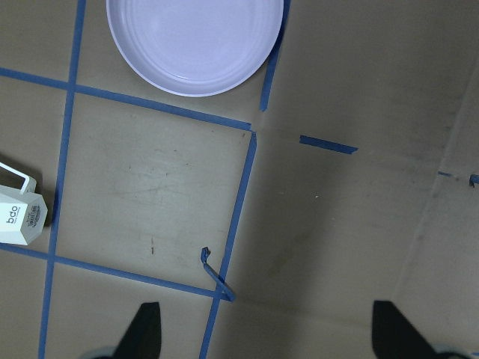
measured fingertip distance to the plate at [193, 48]: 0.342 m
